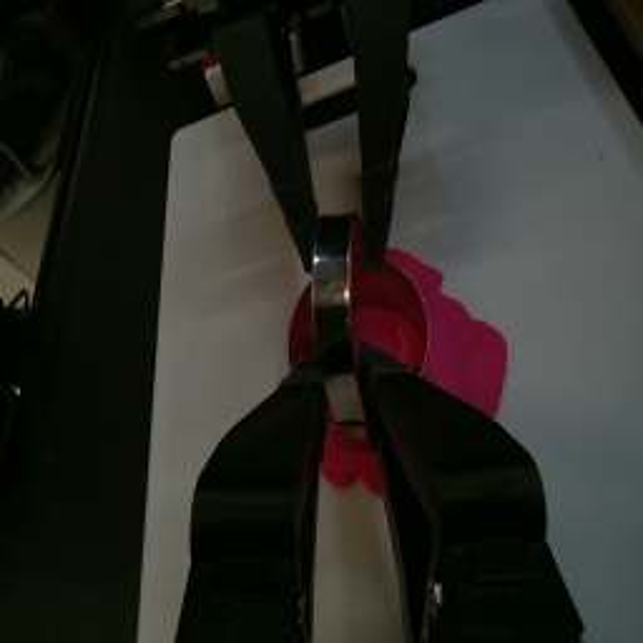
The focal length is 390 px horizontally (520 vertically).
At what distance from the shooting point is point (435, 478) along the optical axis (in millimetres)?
73

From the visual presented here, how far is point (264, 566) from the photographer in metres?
0.07

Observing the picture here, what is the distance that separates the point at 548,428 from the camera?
0.17m

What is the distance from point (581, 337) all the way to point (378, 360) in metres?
0.12

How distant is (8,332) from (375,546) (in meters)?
0.28

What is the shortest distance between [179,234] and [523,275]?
0.710ft

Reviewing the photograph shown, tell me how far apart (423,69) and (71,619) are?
321 millimetres

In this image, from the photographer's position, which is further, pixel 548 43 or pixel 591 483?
pixel 548 43

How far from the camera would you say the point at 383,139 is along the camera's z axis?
0.495 ft

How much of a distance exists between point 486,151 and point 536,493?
0.645ft

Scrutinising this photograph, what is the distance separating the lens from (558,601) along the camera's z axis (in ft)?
0.21

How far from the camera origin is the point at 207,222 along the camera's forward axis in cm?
27.0

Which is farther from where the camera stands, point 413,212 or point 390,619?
point 413,212

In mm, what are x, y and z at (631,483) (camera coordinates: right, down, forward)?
(125, 49, 156)

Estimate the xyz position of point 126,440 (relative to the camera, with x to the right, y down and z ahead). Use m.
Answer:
(-0.112, 0.052, 0.226)

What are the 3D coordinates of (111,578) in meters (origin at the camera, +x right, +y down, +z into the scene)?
(-0.107, 0.099, 0.199)

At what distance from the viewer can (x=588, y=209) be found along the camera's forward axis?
202 millimetres

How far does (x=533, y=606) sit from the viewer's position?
6.4 cm

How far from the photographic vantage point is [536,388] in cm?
17.8

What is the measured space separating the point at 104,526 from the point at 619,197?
301 millimetres

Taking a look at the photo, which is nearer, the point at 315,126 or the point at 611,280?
the point at 611,280
